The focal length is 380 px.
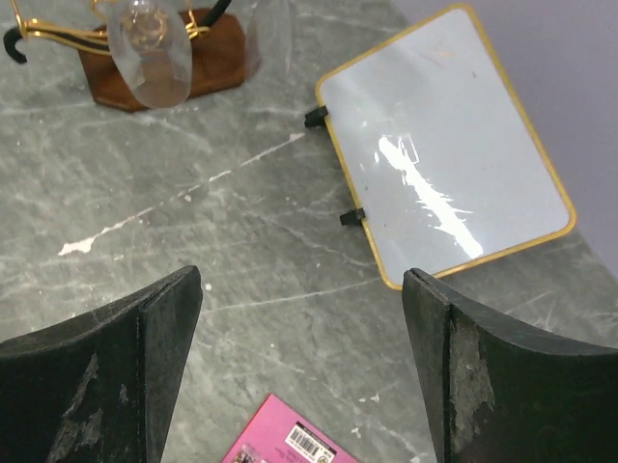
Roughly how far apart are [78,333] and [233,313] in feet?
1.18

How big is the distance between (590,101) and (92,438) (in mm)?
562

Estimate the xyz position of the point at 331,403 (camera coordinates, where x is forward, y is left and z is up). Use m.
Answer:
(0.416, -0.017, -0.193)

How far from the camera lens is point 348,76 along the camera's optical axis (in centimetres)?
49.4

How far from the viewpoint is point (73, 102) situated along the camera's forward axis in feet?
1.55

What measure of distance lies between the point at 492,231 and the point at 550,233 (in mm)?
55

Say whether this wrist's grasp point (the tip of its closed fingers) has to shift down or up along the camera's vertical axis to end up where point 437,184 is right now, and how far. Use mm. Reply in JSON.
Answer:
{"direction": "up", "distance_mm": 68}

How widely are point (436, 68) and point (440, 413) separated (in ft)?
1.43

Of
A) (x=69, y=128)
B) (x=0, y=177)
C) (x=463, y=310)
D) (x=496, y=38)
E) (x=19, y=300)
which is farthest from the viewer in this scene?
(x=496, y=38)

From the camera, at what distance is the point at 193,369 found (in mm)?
402

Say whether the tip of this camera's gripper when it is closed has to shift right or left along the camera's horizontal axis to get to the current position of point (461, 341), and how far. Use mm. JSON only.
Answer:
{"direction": "right", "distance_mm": 40}

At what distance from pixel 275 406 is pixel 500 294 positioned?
31.6 cm

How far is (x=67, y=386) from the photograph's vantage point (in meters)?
0.07

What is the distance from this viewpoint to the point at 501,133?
416 mm

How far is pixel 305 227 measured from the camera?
1.561 feet

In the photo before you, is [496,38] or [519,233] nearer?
[519,233]

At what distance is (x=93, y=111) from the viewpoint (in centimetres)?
47.4

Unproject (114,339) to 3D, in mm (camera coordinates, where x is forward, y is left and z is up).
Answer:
(82, 44, -24)

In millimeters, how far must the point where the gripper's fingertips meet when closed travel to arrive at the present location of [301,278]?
308

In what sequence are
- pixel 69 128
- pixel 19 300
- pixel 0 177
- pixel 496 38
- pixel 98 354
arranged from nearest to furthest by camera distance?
pixel 98 354
pixel 19 300
pixel 0 177
pixel 69 128
pixel 496 38

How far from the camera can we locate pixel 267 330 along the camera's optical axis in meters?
0.43

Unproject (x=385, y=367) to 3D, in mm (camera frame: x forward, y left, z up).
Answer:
(439, -81, -162)

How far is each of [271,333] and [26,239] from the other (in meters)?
0.29

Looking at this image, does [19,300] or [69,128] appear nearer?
[19,300]

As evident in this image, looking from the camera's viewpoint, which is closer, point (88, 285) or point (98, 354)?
point (98, 354)

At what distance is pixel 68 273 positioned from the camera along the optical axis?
0.41 m

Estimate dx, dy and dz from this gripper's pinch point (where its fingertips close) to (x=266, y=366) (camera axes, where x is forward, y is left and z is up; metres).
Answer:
(0.267, 0.052, -0.134)
